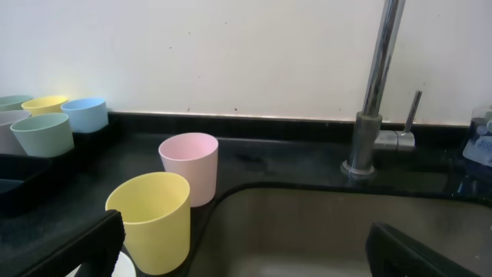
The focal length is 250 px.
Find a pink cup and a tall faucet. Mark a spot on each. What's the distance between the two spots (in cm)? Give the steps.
Pink cup: pixel (189, 166), depth: about 30.2 cm
Tall faucet: pixel (377, 85), depth: about 35.3 cm
Gap in the image plane: about 27.6 cm
Depth gap = 35.3 - 30.2 = 5.1 cm
Distance = sqrt(gap in the image plane^2 + depth gap^2) = sqrt(27.6^2 + 5.1^2) = 28.1 cm
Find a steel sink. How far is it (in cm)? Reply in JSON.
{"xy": [308, 230], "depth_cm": 41.4}
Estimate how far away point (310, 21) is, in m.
0.422
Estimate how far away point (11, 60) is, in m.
0.531
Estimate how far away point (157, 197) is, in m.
0.278
